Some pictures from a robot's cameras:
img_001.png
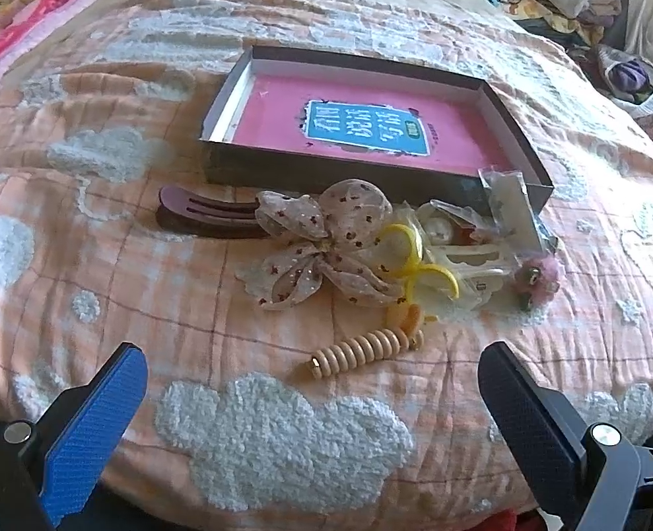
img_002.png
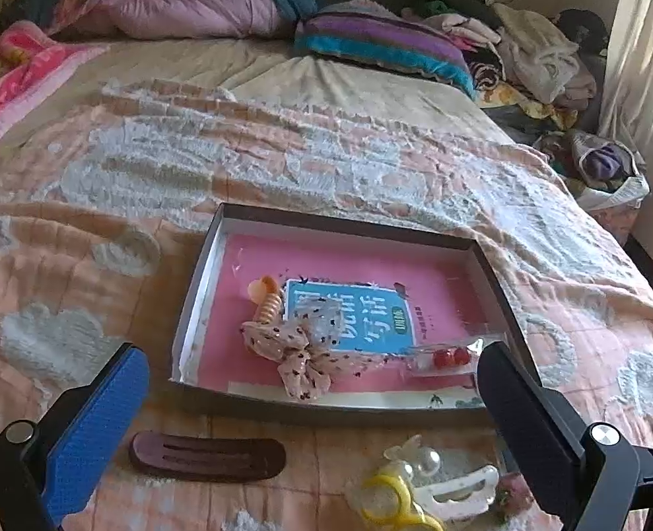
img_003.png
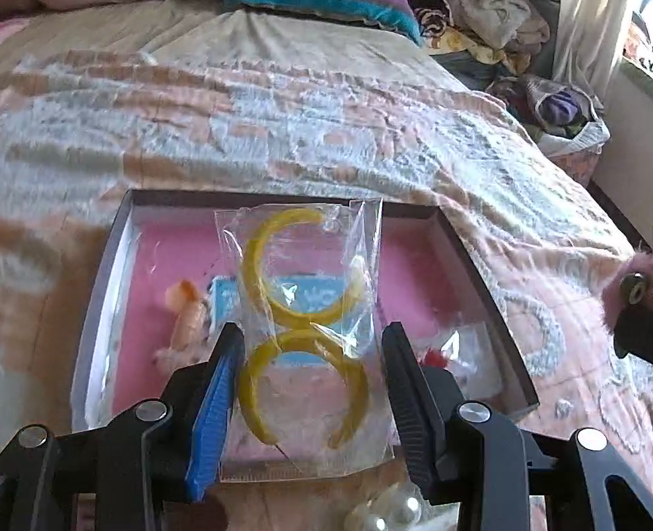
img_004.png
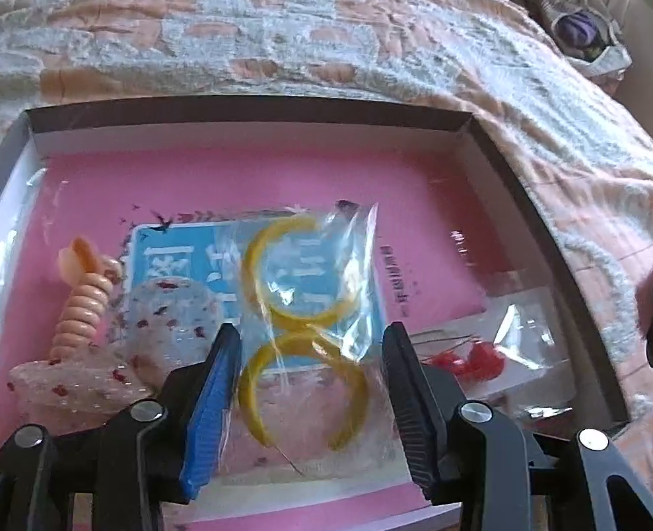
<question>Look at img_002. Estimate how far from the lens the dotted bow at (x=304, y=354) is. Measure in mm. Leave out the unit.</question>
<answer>304</answer>
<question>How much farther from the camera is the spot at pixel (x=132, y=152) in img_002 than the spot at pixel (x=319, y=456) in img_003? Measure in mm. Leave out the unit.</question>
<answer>410</answer>
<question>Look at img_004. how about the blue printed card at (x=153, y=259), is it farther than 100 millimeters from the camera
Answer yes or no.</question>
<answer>Yes</answer>
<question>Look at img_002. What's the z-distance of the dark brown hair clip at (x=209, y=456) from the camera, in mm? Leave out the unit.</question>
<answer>252</answer>
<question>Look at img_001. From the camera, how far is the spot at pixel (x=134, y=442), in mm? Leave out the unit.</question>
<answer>208</answer>
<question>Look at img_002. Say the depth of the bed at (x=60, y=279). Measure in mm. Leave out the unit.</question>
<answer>329</answer>
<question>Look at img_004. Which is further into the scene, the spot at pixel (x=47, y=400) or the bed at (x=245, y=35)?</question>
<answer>bed at (x=245, y=35)</answer>
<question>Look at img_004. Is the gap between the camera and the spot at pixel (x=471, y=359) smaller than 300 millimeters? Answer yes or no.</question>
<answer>Yes</answer>
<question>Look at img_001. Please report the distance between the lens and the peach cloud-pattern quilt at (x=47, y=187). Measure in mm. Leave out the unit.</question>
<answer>288</answer>
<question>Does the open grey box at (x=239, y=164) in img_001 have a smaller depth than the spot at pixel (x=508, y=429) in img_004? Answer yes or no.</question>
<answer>No</answer>
